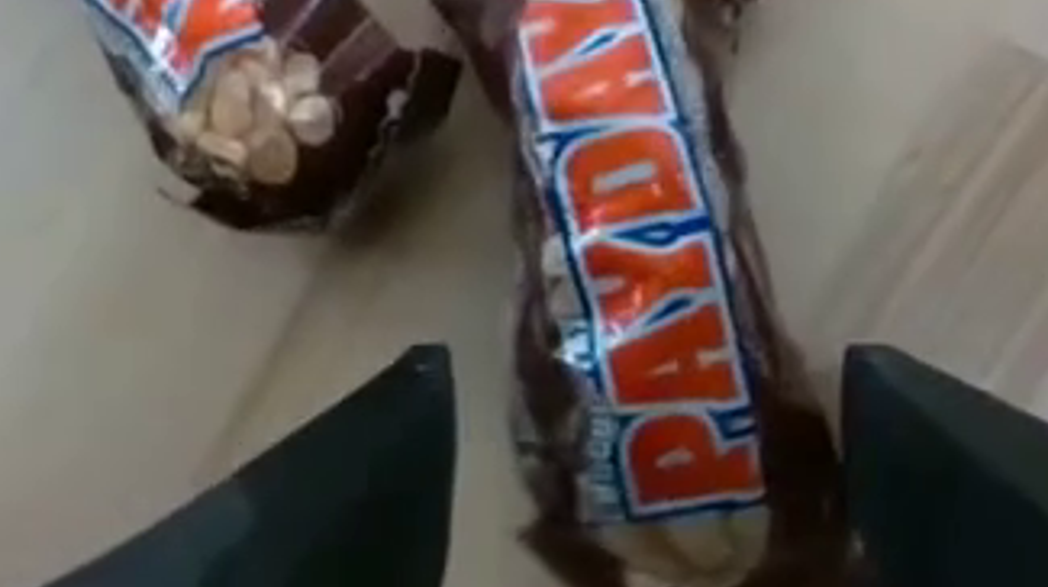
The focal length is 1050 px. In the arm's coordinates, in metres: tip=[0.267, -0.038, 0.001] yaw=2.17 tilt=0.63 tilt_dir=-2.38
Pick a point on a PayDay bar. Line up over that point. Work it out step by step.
PayDay bar: at (643, 246)
Going straight down, the gripper lands at: (653, 388)
Gap right in the picture ≈ -0.001 m
Gap up in the picture ≈ 0.013 m
Picture right, in the arm's axes = (cos(yaw), sin(yaw)) = (cos(2.17), sin(2.17)) = (-0.564, 0.826)
Picture up, in the arm's axes = (-sin(yaw), cos(yaw)) = (-0.826, -0.564)
Move = gap right × picture right + gap up × picture up = -0.001 × (-0.564, 0.826) + 0.013 × (-0.826, -0.564) = (-0.010, -0.008) m
Target = tip + move = (0.267, -0.038) + (-0.010, -0.008) = (0.257, -0.046) m
Distance to move = √((-0.010)² + (-0.008)²) = 0.013 m
Already lined up (within 0.02 m)? 0.013 < 0.02, so yes
